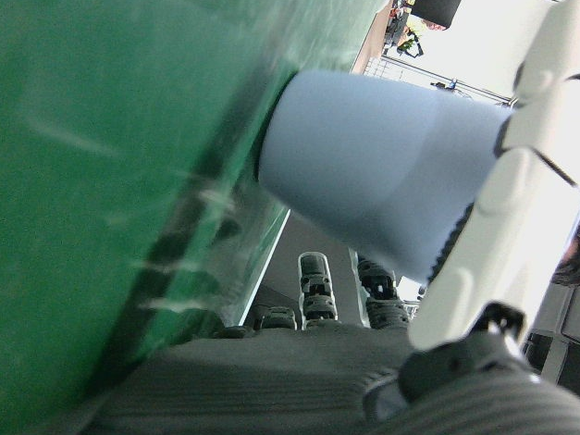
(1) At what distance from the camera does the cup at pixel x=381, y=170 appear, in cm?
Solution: roughly 12.8 cm
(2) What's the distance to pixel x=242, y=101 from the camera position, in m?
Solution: roughly 0.117 m
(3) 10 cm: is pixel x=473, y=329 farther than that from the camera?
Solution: no
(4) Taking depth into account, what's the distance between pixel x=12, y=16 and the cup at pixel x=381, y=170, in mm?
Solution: roughly 101 mm
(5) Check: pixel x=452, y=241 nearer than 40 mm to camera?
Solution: no
